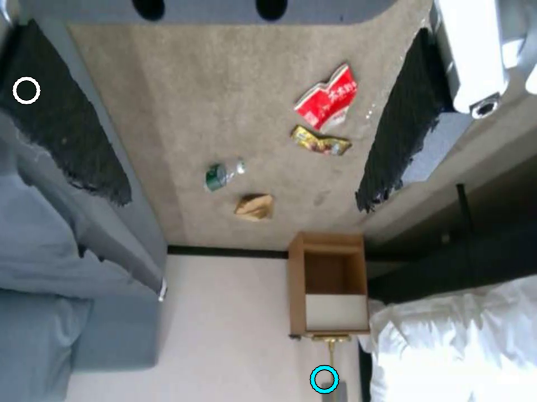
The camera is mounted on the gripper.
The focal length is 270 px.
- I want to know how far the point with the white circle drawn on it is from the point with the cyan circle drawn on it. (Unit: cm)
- 202 centimeters
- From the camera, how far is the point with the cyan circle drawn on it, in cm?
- 181 centimeters
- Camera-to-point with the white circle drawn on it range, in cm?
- 7 centimeters
